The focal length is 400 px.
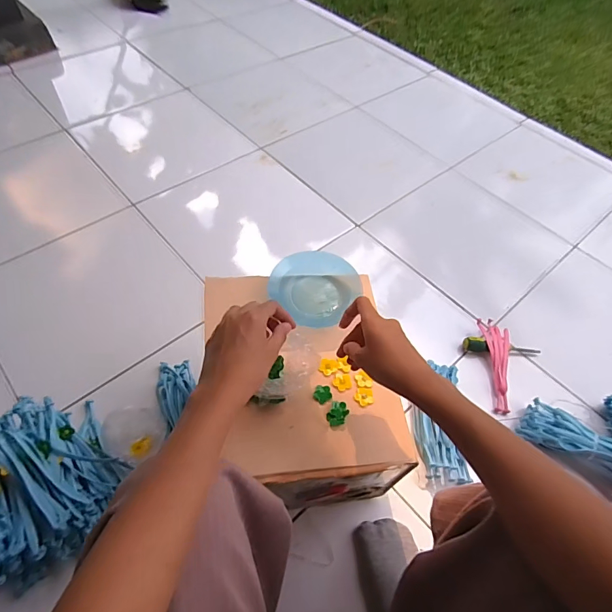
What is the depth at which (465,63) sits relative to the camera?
1.89 meters

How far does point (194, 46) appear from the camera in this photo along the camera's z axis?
66.76 inches

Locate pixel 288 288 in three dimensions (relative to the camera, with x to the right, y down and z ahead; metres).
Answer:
(-0.024, -0.024, 0.570)

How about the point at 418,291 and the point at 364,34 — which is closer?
the point at 418,291

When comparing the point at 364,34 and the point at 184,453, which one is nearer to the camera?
the point at 184,453

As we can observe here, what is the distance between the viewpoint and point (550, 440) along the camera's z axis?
67.3 cm

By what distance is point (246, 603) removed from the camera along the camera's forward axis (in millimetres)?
323

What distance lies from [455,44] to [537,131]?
0.99m

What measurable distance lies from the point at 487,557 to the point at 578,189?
1.30 meters

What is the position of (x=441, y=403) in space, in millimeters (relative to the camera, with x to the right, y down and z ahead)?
(113, 81, 337)

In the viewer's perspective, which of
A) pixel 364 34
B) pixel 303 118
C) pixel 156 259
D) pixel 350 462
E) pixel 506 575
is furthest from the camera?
pixel 364 34

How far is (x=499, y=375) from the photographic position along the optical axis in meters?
0.77

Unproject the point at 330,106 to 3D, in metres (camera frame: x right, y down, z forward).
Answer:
(0.076, -0.618, 1.255)

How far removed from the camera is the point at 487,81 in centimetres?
184.0

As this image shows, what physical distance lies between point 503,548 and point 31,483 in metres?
0.59

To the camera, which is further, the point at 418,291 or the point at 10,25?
the point at 10,25

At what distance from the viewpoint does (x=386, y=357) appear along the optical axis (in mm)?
382

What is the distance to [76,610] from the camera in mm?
226

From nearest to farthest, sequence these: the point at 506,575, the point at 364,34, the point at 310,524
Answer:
the point at 506,575, the point at 310,524, the point at 364,34

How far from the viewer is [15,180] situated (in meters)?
0.98

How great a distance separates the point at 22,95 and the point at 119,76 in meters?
0.58

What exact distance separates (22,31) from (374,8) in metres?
1.63

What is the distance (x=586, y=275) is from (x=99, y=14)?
197.3cm
